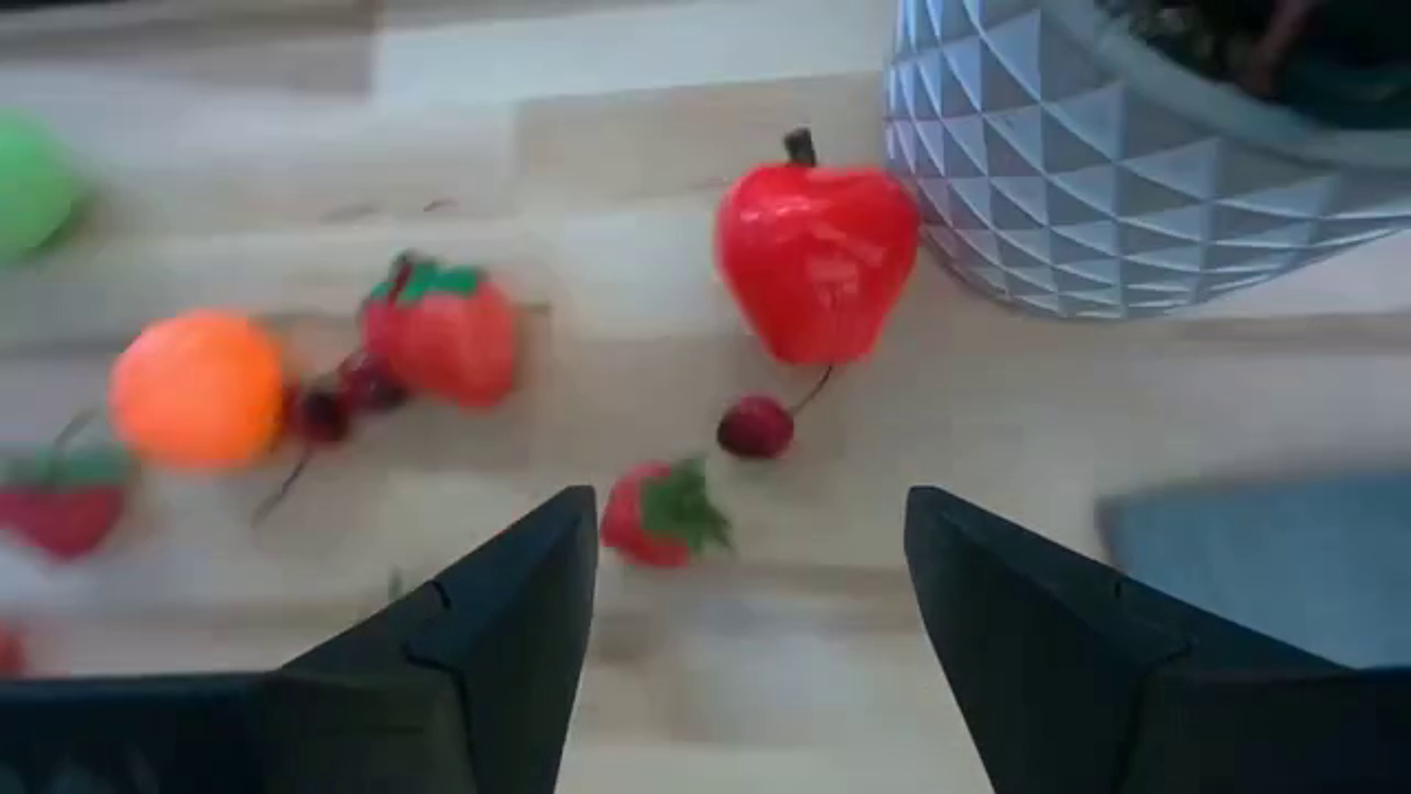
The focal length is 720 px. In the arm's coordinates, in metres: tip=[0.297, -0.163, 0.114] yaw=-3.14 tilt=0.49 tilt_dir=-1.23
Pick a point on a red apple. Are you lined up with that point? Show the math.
Red apple: at (816, 252)
Spot straight below the gripper: (800, 487)
Offset right in the picture ≈ 0.007 m
Offset up in the picture ≈ 0.062 m
Picture right, in the arm's axes = (cos(yaw), sin(yaw)) = (cos(-3.14), sin(-3.14)) = (-1.000, -0.002)
Picture up, in the arm's axes = (-sin(yaw), cos(yaw)) = (0.002, -1.000)
Move = offset right * picture right + offset up * picture up = 0.007 * (-1.000, -0.002) + 0.062 * (0.002, -1.000) = (-0.007, -0.062) m
New position = tip + move = (0.297, -0.163) + (-0.007, -0.062) = (0.290, -0.225) m
Distance to move = sqrt((-0.007)^2 + (-0.062)^2) = 0.062 m
Lined up (within 0.02 m)? 0.062 >= 0.02, so no
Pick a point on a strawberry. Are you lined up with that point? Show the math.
Strawberry: at (658, 512)
Spot straight below the gripper: (800, 487)
Offset right in the picture ≈ -0.040 m
Offset up in the picture ≈ -0.007 m
Picture right, in the arm's axes = (cos(yaw), sin(yaw)) = (cos(-3.14), sin(-3.14)) = (-1.000, -0.002)
Picture up, in the arm's axes = (-sin(yaw), cos(yaw)) = (0.002, -1.000)
Move = offset right * picture right + offset up * picture up = -0.040 * (-1.000, -0.002) + (-0.007) * (0.002, -1.000) = (0.040, 0.007) m
New position = tip + move = (0.297, -0.163) + (0.040, 0.007) = (0.337, -0.156) m
Distance to move = sqrt(0.040^2 + 0.007^2) = 0.041 m
Lined up (within 0.02 m)? 0.041 >= 0.02, so no
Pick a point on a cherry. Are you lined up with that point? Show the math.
Cherry: at (752, 426)
Spot straight below the gripper: (800, 487)
Offset right in the picture ≈ -0.014 m
Offset up in the picture ≈ 0.019 m
Picture right, in the arm's axes = (cos(yaw), sin(yaw)) = (cos(-3.14), sin(-3.14)) = (-1.000, -0.002)
Picture up, in the arm's axes = (-sin(yaw), cos(yaw)) = (0.002, -1.000)
Move = offset right * picture right + offset up * picture up = -0.014 * (-1.000, -0.002) + 0.019 * (0.002, -1.000) = (0.014, -0.019) m
New position = tip + move = (0.297, -0.163) + (0.014, -0.019) = (0.311, -0.182) m
Distance to move = sqrt(0.014^2 + (-0.019)^2) = 0.024 m
Lined up (within 0.02 m)? 0.024 >= 0.02, so no
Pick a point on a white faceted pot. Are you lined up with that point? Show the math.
White faceted pot: at (1125, 153)
Spot straight below the gripper: (800, 487)
Offset right in the picture ≈ 0.060 m
Offset up in the picture ≈ 0.060 m
Picture right, in the arm's axes = (cos(yaw), sin(yaw)) = (cos(-3.14), sin(-3.14)) = (-1.000, -0.002)
Picture up, in the arm's axes = (-sin(yaw), cos(yaw)) = (0.002, -1.000)
Move = offset right * picture right + offset up * picture up = 0.060 * (-1.000, -0.002) + 0.060 * (0.002, -1.000) = (-0.060, -0.060) m
New position = tip + move = (0.297, -0.163) + (-0.060, -0.060) = (0.237, -0.223) m
Distance to move = sqrt((-0.060)^2 + (-0.060)^2) = 0.085 m
Lined up (within 0.02 m)? 0.085 >= 0.02, so no
